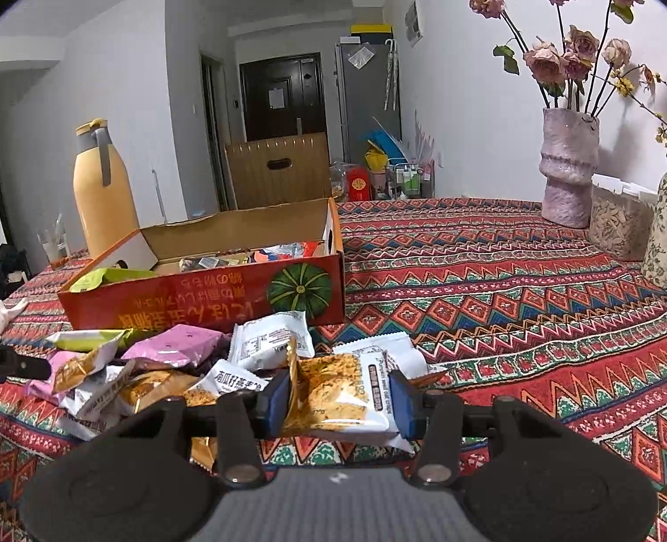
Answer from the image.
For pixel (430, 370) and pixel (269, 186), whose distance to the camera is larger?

Pixel (269, 186), I'd say.

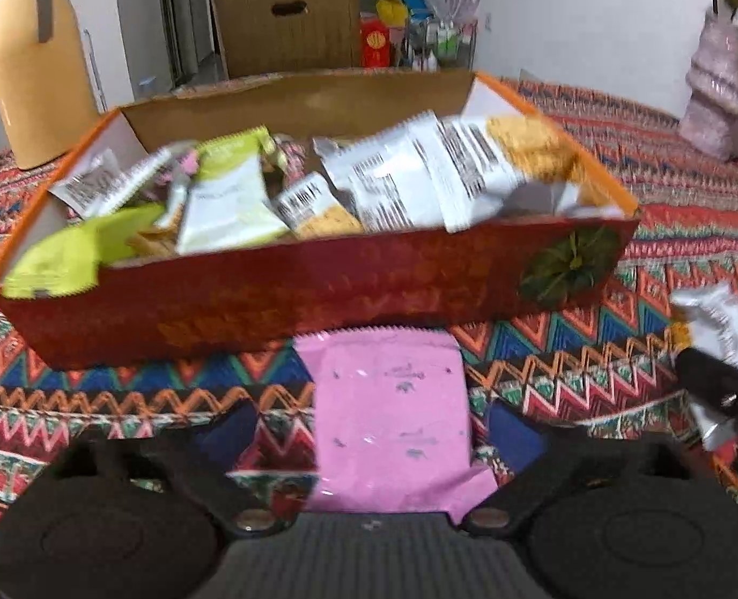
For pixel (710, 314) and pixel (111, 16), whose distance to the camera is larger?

Pixel (111, 16), I'd say.

